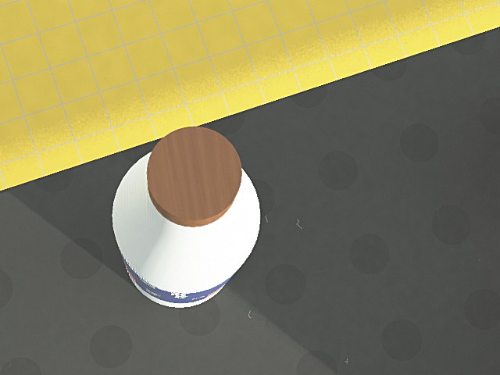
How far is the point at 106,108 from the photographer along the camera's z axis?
1464mm

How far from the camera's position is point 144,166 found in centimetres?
38.6

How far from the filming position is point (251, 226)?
1.286 ft

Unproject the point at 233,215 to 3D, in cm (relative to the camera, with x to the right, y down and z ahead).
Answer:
(-0.6, 1.0, 36.8)

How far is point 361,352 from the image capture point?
537mm

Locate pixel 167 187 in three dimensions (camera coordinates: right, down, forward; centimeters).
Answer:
(-2.6, 0.0, 30.9)

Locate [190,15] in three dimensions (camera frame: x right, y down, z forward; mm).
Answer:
(-91, -261, 1501)

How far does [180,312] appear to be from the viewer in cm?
53.2

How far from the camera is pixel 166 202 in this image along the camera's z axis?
1.011ft

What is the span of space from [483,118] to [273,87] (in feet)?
3.079

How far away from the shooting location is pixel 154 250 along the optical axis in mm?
374

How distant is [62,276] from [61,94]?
967 mm

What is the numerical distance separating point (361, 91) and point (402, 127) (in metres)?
0.031

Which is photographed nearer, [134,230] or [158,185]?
[158,185]

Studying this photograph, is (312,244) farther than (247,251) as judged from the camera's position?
Yes

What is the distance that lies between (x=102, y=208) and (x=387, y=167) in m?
0.160

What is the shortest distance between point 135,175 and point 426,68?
0.241 meters

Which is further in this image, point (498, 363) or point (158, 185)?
point (498, 363)

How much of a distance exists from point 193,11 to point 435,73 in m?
0.975

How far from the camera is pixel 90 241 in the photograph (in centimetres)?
53.4

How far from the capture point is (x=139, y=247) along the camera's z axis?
38.1 cm

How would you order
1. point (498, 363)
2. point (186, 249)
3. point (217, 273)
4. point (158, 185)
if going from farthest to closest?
point (498, 363) → point (217, 273) → point (186, 249) → point (158, 185)

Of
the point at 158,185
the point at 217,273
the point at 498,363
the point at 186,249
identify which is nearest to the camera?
the point at 158,185
